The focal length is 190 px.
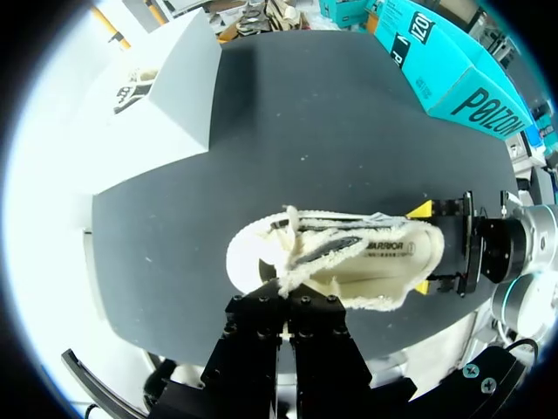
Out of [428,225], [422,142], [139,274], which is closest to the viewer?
[428,225]

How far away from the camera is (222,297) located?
0.231 meters

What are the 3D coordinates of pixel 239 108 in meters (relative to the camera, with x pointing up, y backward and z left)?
(0.171, -0.256, 0.072)

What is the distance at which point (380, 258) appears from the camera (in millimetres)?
192

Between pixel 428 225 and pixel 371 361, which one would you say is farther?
pixel 371 361

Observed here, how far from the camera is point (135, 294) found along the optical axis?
24.7 centimetres

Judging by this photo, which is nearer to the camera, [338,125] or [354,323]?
[354,323]

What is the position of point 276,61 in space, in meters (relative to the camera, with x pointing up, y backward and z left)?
(0.292, -0.261, 0.014)

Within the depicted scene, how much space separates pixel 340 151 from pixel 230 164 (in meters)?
0.154

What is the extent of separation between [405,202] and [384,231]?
10.3 cm

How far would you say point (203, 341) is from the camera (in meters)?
0.228

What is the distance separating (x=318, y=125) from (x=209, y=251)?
0.776ft

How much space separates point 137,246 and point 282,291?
1.016 feet

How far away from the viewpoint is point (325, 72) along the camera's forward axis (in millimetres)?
250

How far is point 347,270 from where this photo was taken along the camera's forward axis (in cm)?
18.1

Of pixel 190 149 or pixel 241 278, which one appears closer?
pixel 241 278

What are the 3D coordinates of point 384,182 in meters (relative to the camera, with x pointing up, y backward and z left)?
(0.044, -0.225, -0.139)

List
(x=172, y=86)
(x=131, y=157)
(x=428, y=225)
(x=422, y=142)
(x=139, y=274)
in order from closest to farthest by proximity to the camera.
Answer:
1. (x=172, y=86)
2. (x=428, y=225)
3. (x=131, y=157)
4. (x=422, y=142)
5. (x=139, y=274)

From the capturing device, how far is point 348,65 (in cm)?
24.8

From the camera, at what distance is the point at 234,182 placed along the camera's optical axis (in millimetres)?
244

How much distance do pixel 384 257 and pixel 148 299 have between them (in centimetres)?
38.4

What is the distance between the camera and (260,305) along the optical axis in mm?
80

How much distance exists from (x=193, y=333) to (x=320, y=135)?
36.5 centimetres
